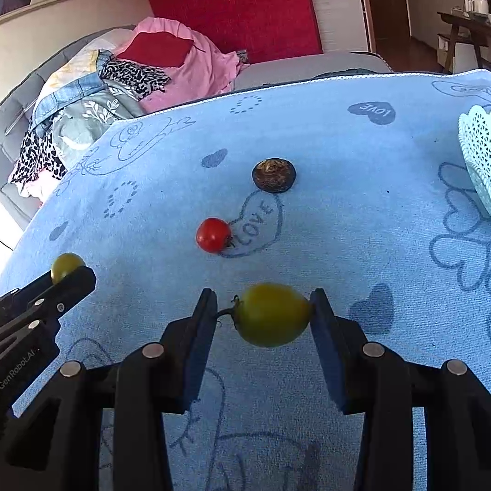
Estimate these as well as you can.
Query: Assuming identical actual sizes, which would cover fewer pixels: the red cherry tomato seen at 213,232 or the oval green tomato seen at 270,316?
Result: the red cherry tomato
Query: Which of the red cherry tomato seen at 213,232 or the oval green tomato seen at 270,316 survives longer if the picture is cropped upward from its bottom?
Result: the red cherry tomato
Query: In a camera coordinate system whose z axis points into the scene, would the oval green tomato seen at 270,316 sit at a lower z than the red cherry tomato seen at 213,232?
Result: yes
